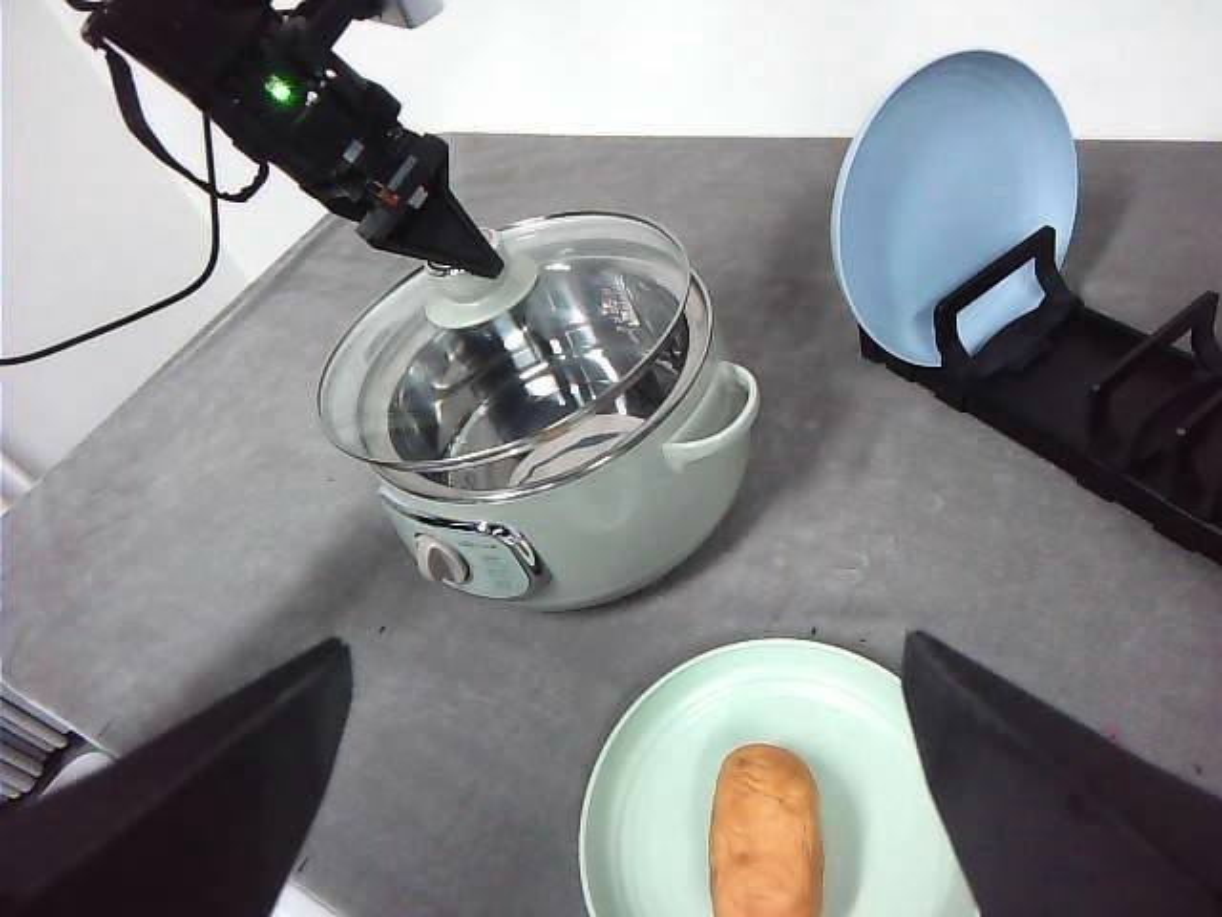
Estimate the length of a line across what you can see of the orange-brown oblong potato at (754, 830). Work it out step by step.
Real size ~ 5.0 cm
Edge pixels: (711, 830), (820, 830)
Apparent size = 820 - 711 = 109 px
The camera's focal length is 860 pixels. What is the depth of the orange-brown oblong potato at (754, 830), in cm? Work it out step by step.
Distance from the camera = focal length * real size / apparent size = 860 * 5.0 / 109 = 39.4 cm
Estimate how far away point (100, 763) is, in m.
0.60
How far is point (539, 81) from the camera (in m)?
1.00
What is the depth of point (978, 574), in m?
0.51
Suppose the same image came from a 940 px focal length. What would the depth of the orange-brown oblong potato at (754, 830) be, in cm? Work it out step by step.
Distance from the camera = focal length * real size / apparent size = 940 * 5.0 / 109 = 43.1 cm
